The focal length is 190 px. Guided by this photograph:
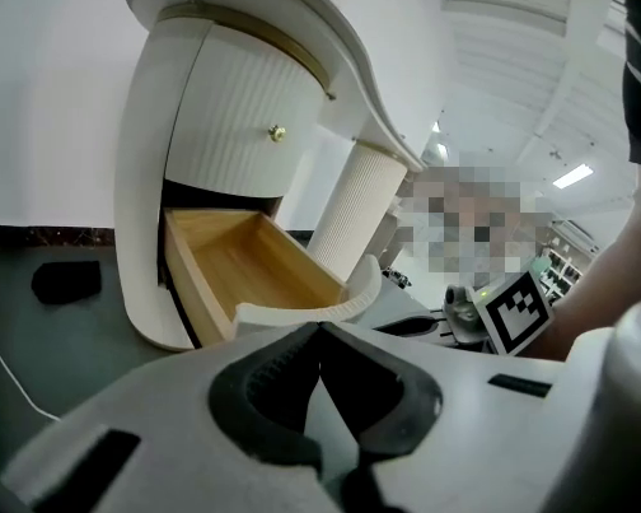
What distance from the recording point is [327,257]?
40.30 inches

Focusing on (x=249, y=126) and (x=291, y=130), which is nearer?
(x=249, y=126)

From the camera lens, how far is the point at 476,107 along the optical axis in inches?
83.50

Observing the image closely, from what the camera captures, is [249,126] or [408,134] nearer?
[249,126]

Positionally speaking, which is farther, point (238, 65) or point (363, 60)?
point (363, 60)

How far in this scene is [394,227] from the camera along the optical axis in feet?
4.874

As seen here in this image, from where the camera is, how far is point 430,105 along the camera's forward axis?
156.2 cm

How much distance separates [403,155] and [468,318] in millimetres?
714

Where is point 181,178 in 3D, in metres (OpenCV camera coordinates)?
(-0.201, -0.106, 0.223)

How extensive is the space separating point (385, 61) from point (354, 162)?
889mm

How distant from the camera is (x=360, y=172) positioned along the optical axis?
784 mm

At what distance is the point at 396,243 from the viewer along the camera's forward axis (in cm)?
206.8

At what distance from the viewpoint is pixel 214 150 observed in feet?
0.711

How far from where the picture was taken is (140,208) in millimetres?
235

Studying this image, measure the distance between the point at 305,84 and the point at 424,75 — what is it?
1967 mm

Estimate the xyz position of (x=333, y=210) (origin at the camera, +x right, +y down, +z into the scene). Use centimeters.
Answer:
(6.6, -22.5, 92.0)

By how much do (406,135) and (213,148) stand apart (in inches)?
78.26

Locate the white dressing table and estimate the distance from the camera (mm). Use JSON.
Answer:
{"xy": [242, 108], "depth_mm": 197}
